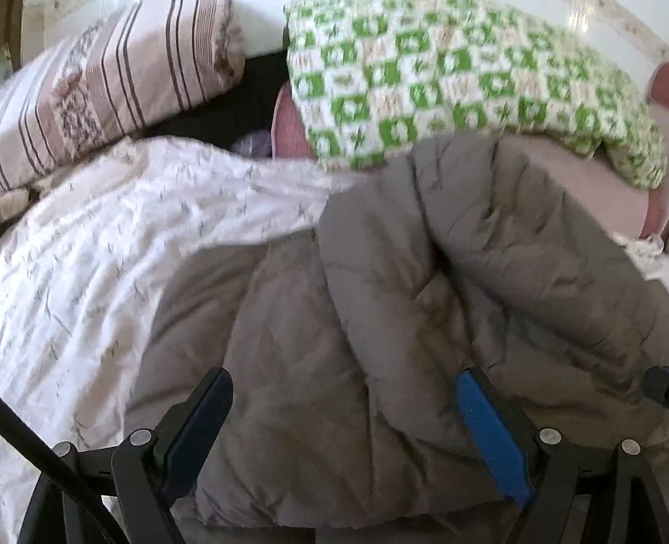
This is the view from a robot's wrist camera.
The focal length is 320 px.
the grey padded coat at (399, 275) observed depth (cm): 15
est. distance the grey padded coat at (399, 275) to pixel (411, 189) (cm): 7
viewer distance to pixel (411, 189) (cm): 18
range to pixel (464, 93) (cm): 32
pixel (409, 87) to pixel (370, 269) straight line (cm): 30
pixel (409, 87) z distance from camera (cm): 33
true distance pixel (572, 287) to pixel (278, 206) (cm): 33
